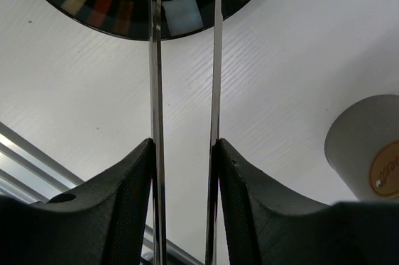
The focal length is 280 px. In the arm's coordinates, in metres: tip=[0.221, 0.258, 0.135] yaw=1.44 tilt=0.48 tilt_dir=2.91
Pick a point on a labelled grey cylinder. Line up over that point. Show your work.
Labelled grey cylinder: pixel (368, 134)
Where the gripper would land: (178, 75)
Offset right in the image ≈ 0.169 m
Offset up in the image ≈ -0.041 m
Image right, in the arm's axes = (cos(yaw), sin(yaw)) = (cos(1.44), sin(1.44)) = (0.130, 0.991)
Image up, in the arm's axes = (-sin(yaw), cos(yaw)) = (-0.991, 0.130)
Move = offset right × image right + offset up × image up = 0.169 × (0.130, 0.991) + (-0.041) × (-0.991, 0.130) = (0.063, 0.162) m
Goal = tip + move = (0.221, 0.258) + (0.063, 0.162) = (0.284, 0.420) m
Distance to move = √(0.063² + 0.162²) = 0.174 m
Lined up before the move (within 0.02 m)? 0.174 ≥ 0.02, so no
